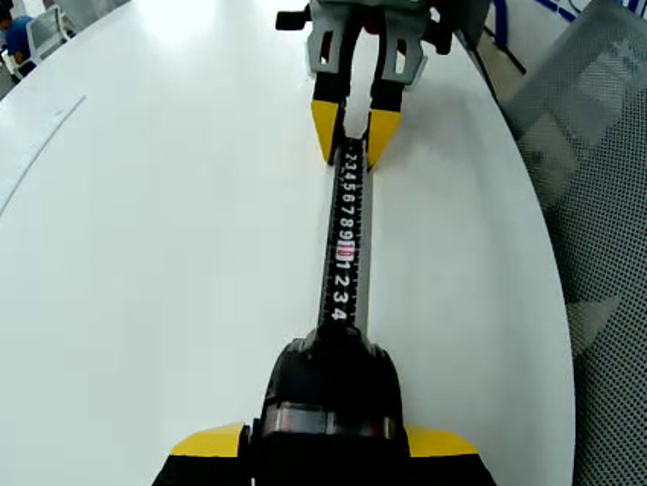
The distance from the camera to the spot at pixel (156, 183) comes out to 25.0cm.
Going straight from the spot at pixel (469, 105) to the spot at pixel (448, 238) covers 18.7cm.
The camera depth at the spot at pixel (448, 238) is 21.2cm.
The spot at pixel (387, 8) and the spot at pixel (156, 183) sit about 23.1cm from each other.
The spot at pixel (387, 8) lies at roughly 18.8cm from the camera.
